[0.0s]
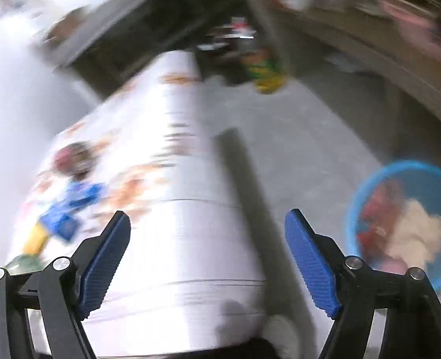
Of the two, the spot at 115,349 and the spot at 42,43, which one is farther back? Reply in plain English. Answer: The spot at 42,43 is further away.
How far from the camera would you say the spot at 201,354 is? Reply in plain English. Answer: About 6.0 in.
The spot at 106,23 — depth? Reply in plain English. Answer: Looks like 34.3 in.
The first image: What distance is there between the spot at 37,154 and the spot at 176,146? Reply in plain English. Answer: Around 29.1 in, point to point.
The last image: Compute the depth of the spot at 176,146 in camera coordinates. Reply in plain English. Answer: That's 12.8 in.
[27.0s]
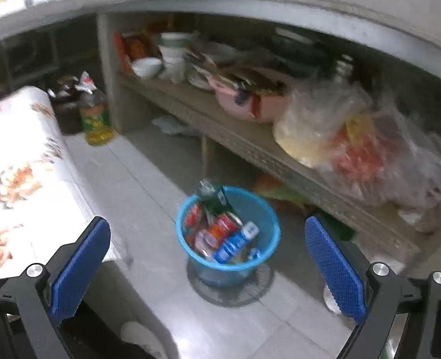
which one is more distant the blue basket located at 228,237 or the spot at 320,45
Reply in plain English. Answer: That's the spot at 320,45.
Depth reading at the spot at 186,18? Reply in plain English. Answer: Depth: 41.0 in.
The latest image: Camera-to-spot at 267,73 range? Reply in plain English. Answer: I'd say 28.3 in.
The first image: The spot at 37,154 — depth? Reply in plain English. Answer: The spot at 37,154 sits about 28.2 in away.
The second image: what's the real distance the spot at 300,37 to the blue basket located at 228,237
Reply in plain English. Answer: The distance is about 25.1 in.
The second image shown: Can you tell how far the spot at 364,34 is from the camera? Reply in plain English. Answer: Roughly 9.6 in.
